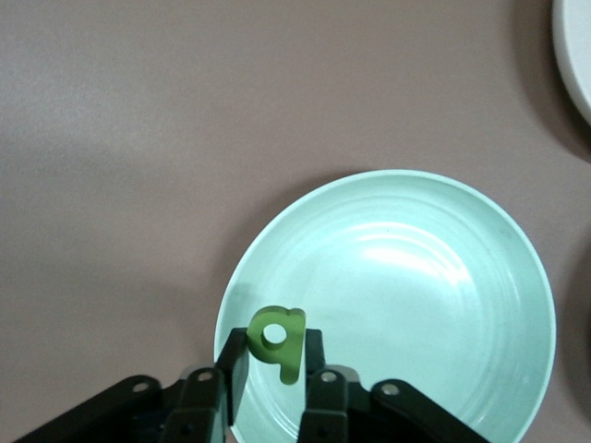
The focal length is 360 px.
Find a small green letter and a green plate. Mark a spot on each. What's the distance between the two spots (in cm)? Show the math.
Small green letter: at (286, 353), depth ≈ 15.0 cm
Green plate: at (421, 283), depth ≈ 22.2 cm
Difference in the image plane ≈ 8.3 cm
Depth difference = 22.2 - 15.0 = 7.2 cm
Straight-line distance = sqrt(difference in the image plane^2 + depth difference^2) = sqrt(8.3^2 + 7.2^2) = 11.0 cm
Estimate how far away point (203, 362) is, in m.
0.213
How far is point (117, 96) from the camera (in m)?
0.198
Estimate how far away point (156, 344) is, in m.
0.209
